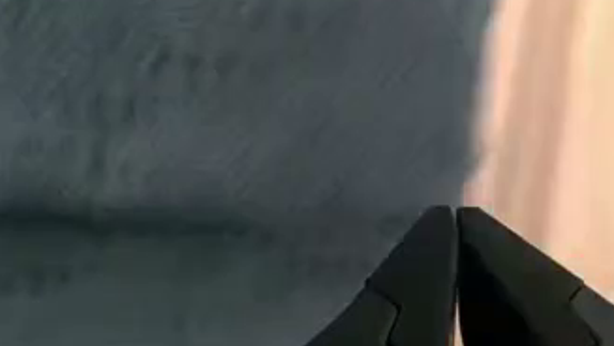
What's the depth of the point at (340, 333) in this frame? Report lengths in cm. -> 6.4 centimeters
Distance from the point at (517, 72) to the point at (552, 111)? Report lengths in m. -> 0.016 meters
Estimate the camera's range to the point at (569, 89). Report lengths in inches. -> 7.1 inches
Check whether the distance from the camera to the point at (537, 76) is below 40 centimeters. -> yes
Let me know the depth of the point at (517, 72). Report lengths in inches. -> 7.1 inches
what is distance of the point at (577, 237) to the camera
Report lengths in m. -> 0.162 meters
